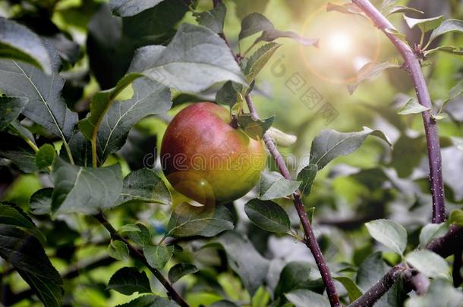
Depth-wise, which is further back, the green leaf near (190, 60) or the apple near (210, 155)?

the apple

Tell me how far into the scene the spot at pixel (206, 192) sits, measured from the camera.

around 56.7 cm

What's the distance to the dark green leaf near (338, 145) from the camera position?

around 54.4 cm

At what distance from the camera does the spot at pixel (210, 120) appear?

around 56.8 cm

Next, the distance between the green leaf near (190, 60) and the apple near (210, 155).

around 11.8 cm

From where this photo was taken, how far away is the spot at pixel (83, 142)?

around 51.8 cm

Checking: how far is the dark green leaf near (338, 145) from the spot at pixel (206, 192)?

around 9.9 cm

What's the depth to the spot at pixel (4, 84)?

around 51.2 cm

